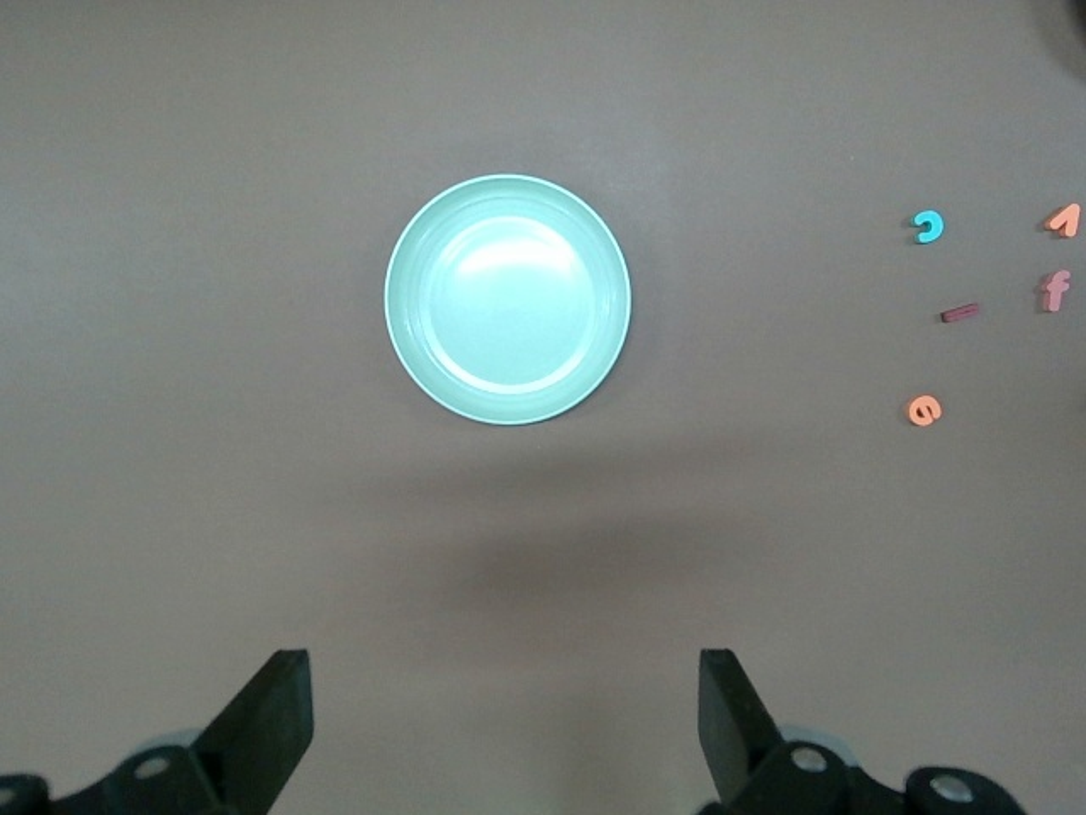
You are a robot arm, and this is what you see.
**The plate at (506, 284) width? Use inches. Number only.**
7.7

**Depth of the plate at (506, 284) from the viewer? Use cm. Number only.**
54.0

